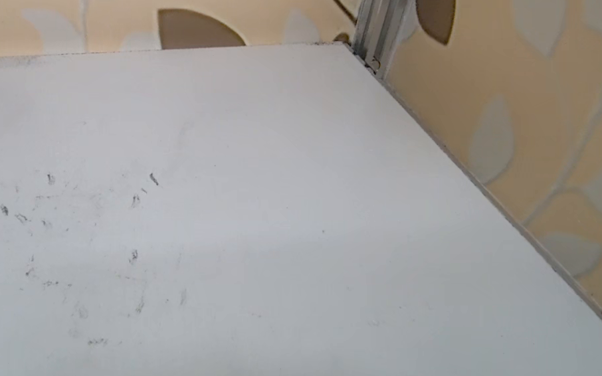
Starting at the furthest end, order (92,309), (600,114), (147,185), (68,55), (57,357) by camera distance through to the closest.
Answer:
(68,55)
(600,114)
(147,185)
(92,309)
(57,357)

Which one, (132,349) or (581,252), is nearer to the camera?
(132,349)

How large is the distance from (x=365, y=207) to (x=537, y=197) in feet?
0.525

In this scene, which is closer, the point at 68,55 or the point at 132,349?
the point at 132,349

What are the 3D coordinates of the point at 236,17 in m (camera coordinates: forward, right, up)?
(0.489, -0.072, 0.173)

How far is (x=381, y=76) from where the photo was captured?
56.0cm

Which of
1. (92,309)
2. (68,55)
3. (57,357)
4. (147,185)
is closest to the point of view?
(57,357)

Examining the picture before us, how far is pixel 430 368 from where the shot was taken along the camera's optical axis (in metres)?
0.235

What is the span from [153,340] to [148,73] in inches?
10.66

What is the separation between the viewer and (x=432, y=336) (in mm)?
250

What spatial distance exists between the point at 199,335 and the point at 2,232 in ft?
0.443

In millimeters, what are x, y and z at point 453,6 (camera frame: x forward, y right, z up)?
(473, 133, 158)

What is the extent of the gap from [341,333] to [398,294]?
1.74 inches

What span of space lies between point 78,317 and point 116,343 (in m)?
0.026

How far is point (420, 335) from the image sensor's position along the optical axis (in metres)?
0.248

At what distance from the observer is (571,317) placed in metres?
0.278

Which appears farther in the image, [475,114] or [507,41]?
[475,114]

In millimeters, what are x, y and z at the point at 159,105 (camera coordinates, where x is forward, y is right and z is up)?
(366, -121, 66)

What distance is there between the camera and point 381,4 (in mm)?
515

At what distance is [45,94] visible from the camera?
351 millimetres

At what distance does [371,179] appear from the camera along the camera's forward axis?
0.340 m

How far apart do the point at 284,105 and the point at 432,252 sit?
171 mm

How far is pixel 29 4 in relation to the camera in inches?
15.61
